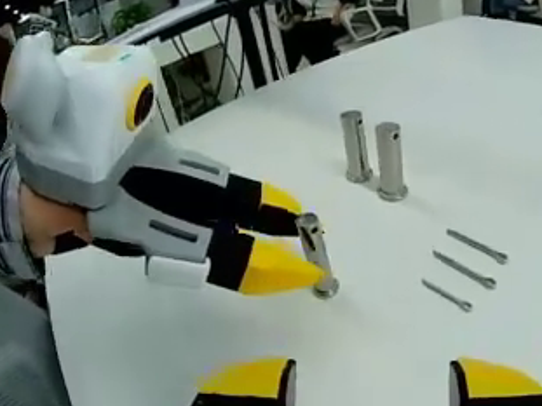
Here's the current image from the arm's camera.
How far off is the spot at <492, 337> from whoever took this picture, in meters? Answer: around 0.176 m
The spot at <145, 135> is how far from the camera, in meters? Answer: around 0.208 m
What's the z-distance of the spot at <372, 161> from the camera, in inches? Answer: around 14.1 in
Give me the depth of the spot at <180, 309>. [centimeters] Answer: around 26.6 cm
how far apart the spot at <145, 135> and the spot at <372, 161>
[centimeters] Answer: around 23.1 cm
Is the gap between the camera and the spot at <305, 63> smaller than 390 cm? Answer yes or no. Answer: yes
